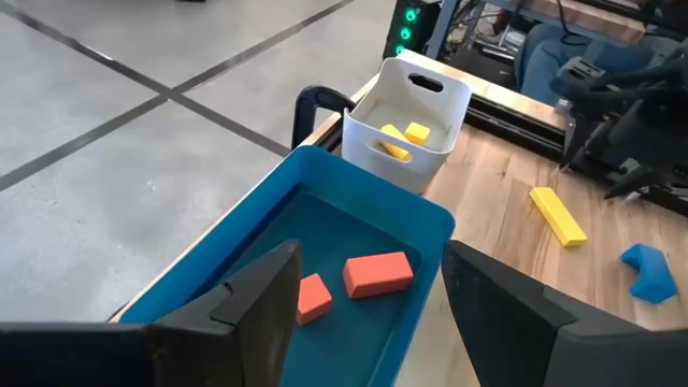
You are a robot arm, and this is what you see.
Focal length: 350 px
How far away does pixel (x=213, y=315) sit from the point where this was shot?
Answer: 62 mm.
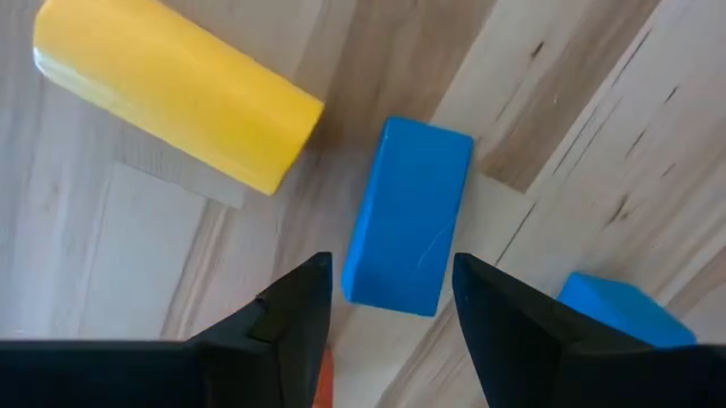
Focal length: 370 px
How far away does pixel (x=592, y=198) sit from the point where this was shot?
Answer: 134 mm.
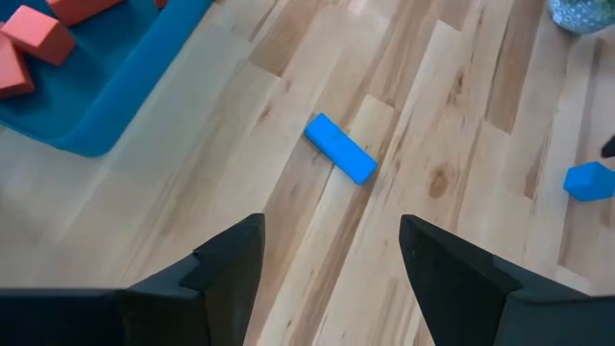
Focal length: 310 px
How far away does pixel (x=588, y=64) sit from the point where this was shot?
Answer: 412 mm.
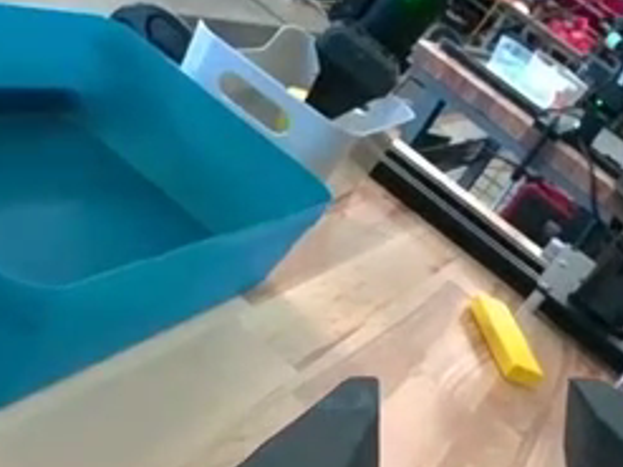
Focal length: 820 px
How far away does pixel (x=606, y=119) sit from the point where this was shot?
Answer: 1912 mm.
